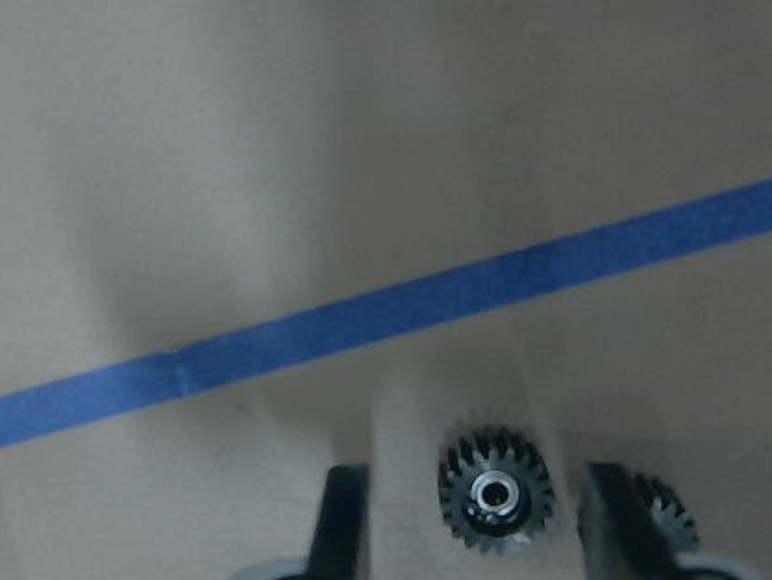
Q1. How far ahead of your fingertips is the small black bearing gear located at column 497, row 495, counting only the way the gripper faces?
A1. 9 mm

